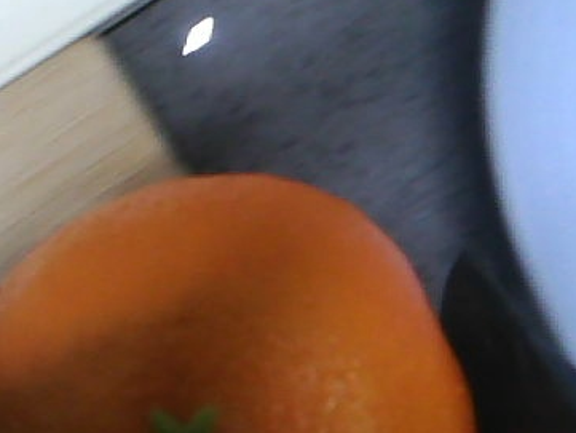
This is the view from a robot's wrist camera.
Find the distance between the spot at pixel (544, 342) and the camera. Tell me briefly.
I'd estimate 0.095 m.

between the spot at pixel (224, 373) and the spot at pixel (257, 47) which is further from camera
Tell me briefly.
The spot at pixel (257, 47), I'd say.

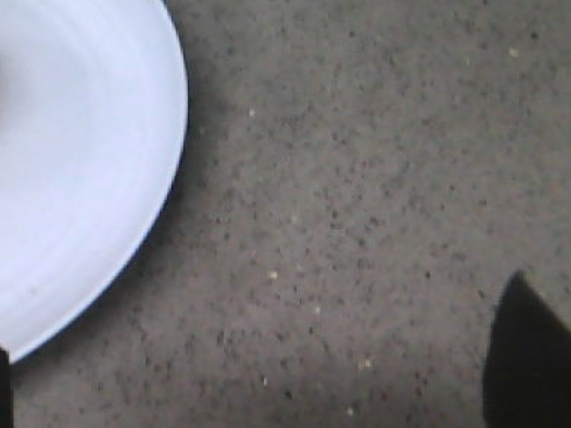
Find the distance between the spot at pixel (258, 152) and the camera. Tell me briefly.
I'd estimate 0.292 m.

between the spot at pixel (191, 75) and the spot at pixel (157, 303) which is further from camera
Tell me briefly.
The spot at pixel (191, 75), I'd say.

